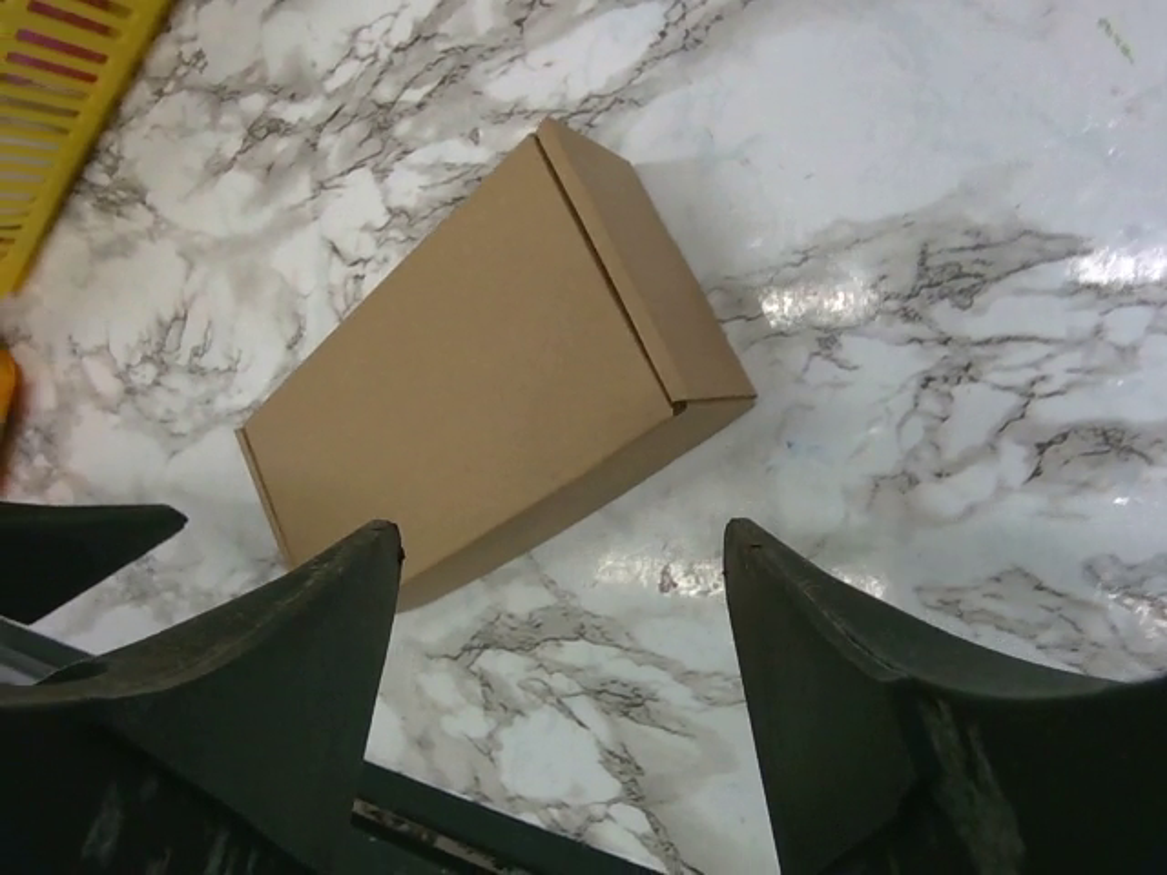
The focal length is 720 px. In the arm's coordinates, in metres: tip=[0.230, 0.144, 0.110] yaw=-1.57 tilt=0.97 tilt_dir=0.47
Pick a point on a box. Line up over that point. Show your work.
Box: pixel (540, 356)
Spot straight below the gripper: (735, 489)
Offset right in the image ≈ -0.036 m
Offset up in the image ≈ 0.042 m
Image right, in the arm's axes = (cos(yaw), sin(yaw)) = (cos(-1.57), sin(-1.57)) = (0.001, -1.000)
Image up, in the arm's axes = (-sin(yaw), cos(yaw)) = (1.000, 0.001)
Move = offset right * image right + offset up * image up = -0.036 * (0.001, -1.000) + 0.042 * (1.000, 0.001) = (0.042, 0.036) m
Target = tip + move = (0.230, 0.144) + (0.042, 0.036) = (0.272, 0.180) m
Distance to move = sqrt(0.042^2 + 0.036^2) = 0.055 m
Lined up already (within 0.02 m)? 0.055 >= 0.02, so no
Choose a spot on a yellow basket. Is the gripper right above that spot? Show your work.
Yellow basket: pixel (70, 53)
Spot straight below the gripper: (735, 489)
Offset right in the image ≈ -0.345 m
Offset up in the image ≈ 0.216 m
Image right, in the arm's axes = (cos(yaw), sin(yaw)) = (cos(-1.57), sin(-1.57)) = (0.001, -1.000)
Image up, in the arm's axes = (-sin(yaw), cos(yaw)) = (1.000, 0.001)
Move = offset right * image right + offset up * image up = -0.345 * (0.001, -1.000) + 0.216 * (1.000, 0.001) = (0.216, 0.345) m
Target = tip + move = (0.230, 0.144) + (0.216, 0.345) = (0.446, 0.489) m
Distance to move = sqrt(0.216^2 + 0.345^2) = 0.407 m
Lined up (within 0.02 m)? 0.407 >= 0.02, so no
